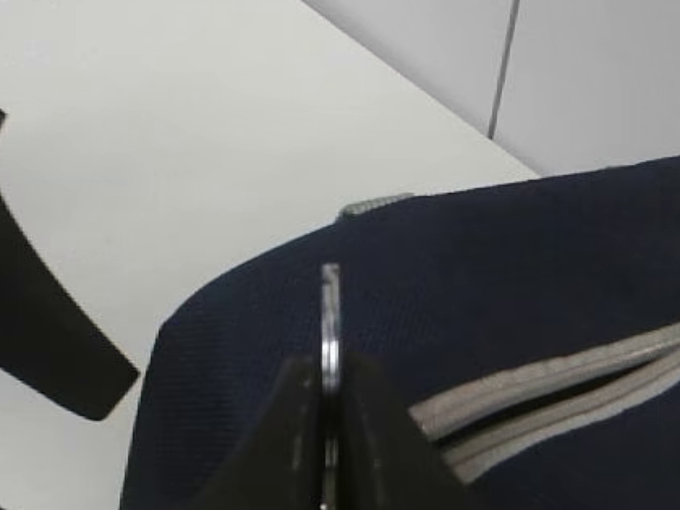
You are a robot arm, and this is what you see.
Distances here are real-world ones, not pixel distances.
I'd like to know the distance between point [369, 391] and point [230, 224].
around 430 mm
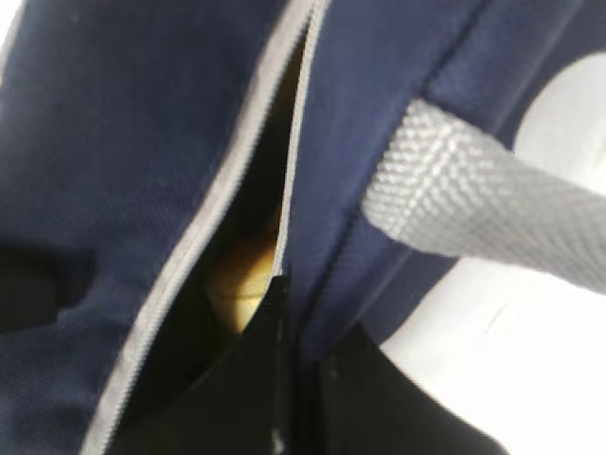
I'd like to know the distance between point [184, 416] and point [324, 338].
around 31 mm
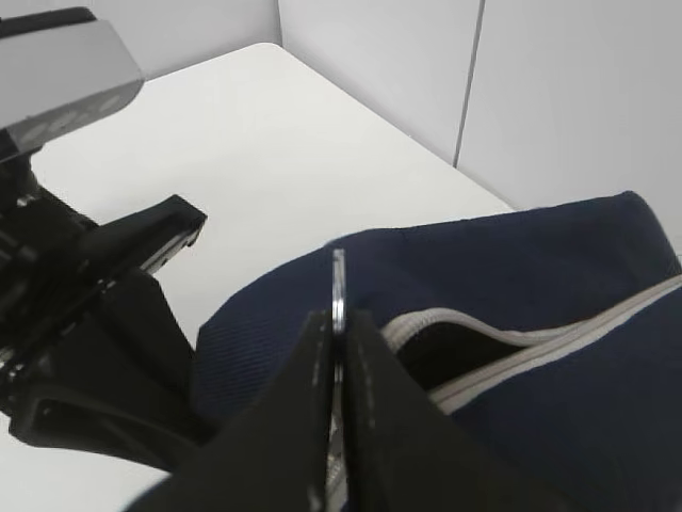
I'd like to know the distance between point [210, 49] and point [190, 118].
around 173 mm
